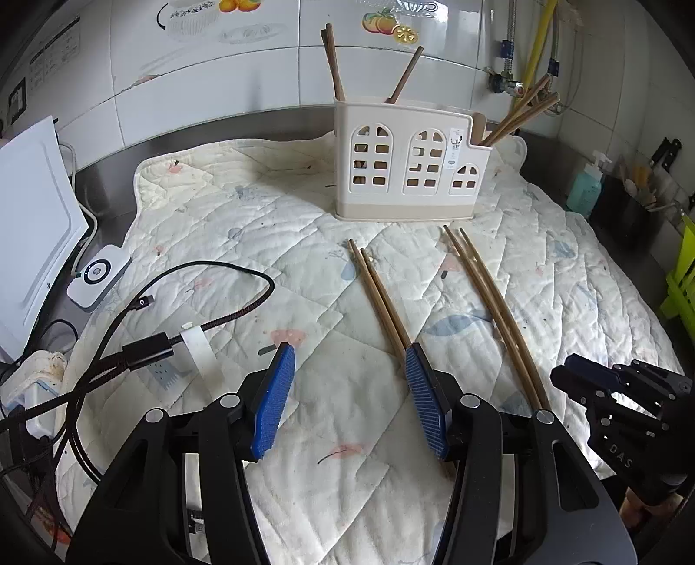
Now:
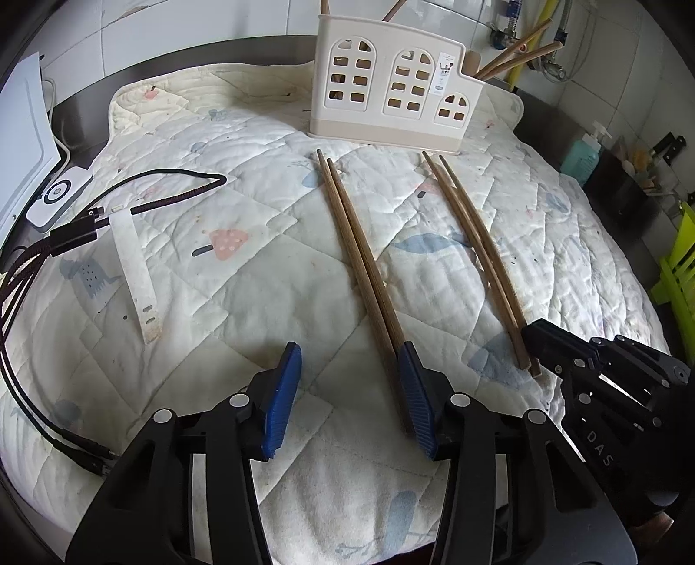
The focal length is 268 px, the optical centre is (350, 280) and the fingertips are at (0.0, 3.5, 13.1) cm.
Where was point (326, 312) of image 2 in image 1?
[378, 396]
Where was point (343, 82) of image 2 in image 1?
[365, 167]
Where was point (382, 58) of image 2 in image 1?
[399, 141]
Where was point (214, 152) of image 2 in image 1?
[253, 241]
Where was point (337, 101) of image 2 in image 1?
[361, 185]
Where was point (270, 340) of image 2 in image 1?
[338, 423]
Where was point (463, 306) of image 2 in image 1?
[483, 376]
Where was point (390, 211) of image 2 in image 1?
[419, 297]
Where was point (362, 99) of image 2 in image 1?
[383, 182]
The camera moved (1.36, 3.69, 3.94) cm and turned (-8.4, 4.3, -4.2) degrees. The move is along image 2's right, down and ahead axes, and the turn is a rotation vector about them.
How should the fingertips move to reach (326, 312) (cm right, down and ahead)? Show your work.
In image 1: (378, 396)
Lens distortion: too large to triangulate
Depth by eye ≈ 14.1 cm
Right of the camera = (x - centre x) * depth / focal length = (326 - 350) * 14.1 / 268 = -1.3 cm
Down from the camera = (y - centre y) * depth / focal length = (312 - 280) * 14.1 / 268 = 1.7 cm
Offset = (right, down, depth) - fingertips = (-1.3, 1.7, 14.1) - (0.0, 3.5, 13.1) = (-1.3, -1.8, 1.0) cm
Between the fingers? no
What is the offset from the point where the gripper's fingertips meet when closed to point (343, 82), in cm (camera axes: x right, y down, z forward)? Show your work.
In image 1: (365, 167)
Lens distortion: too large to triangulate
Depth by eye ≈ 21.3 cm
Right of the camera ≈ -0.7 cm
Down from the camera ≈ -19.7 cm
Offset = (right, down, depth) - fingertips = (-0.7, -19.7, 21.3) - (0.0, 3.5, 13.1) = (-0.7, -23.2, 8.2) cm
Between the fingers? no
